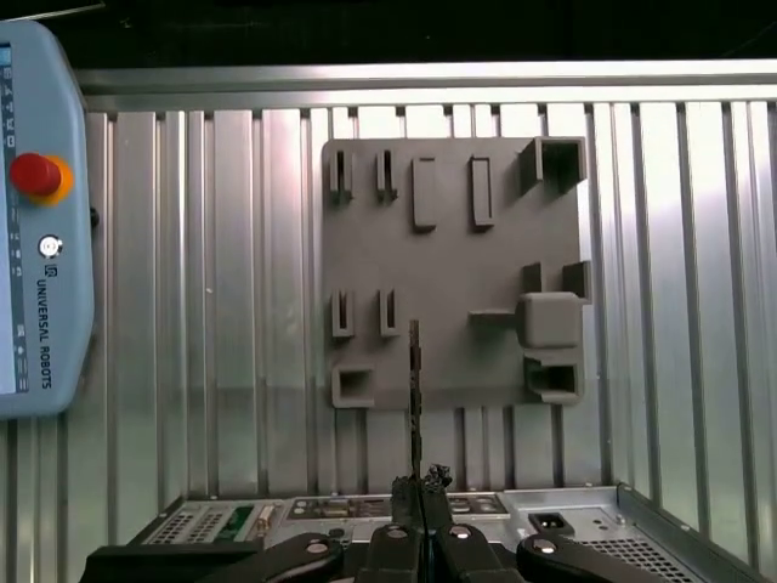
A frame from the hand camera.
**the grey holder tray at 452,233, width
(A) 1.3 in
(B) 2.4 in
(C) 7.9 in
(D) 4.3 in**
C

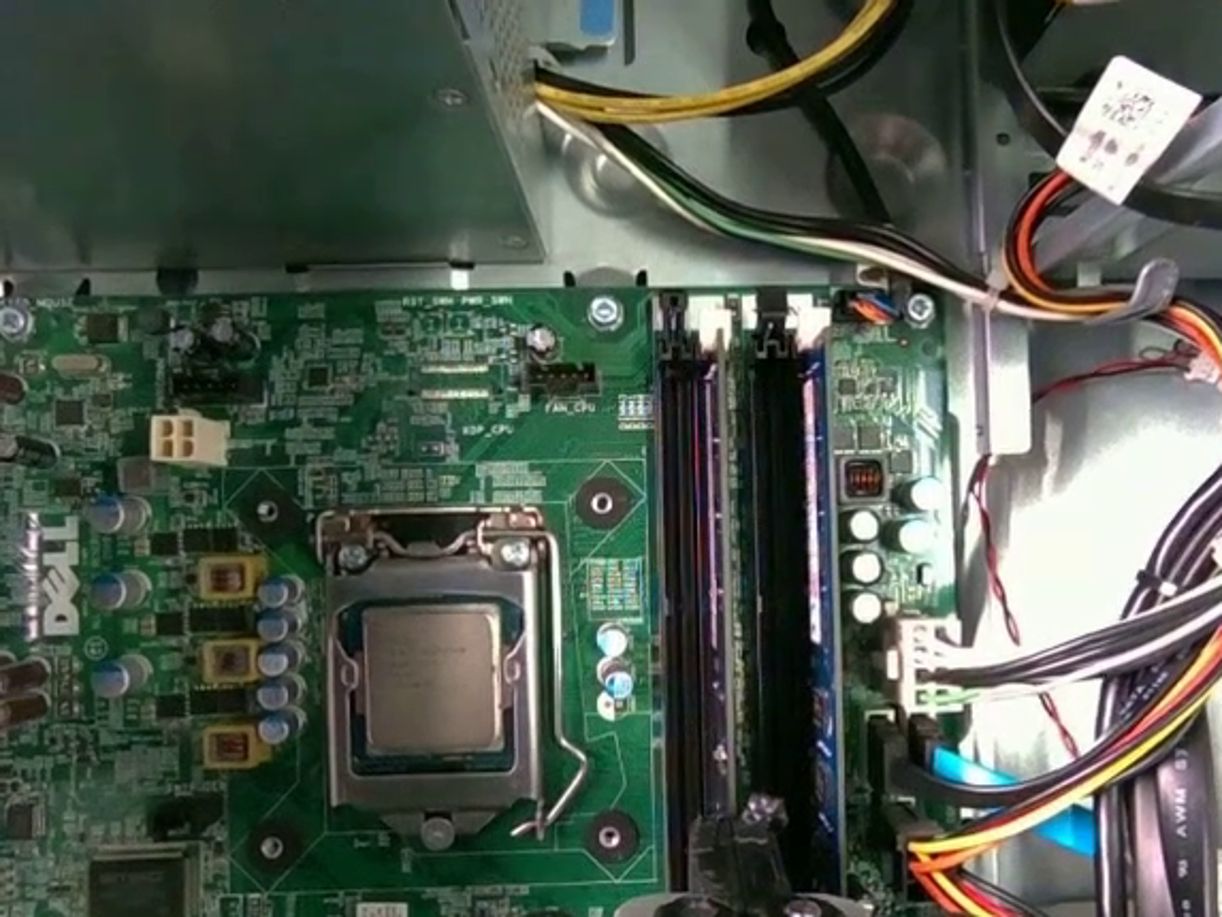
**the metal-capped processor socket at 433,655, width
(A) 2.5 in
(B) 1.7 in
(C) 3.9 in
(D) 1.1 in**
D

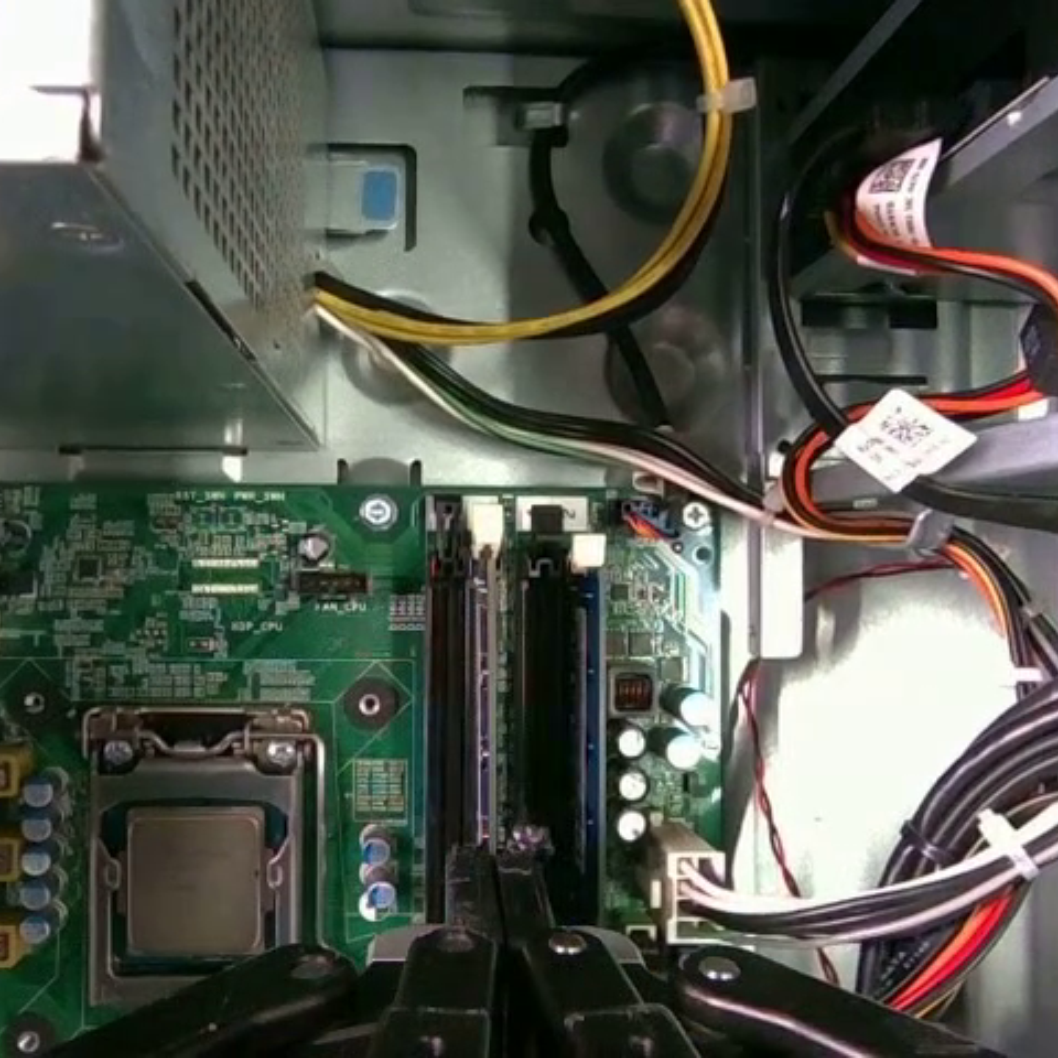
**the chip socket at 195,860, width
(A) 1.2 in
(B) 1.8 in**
A

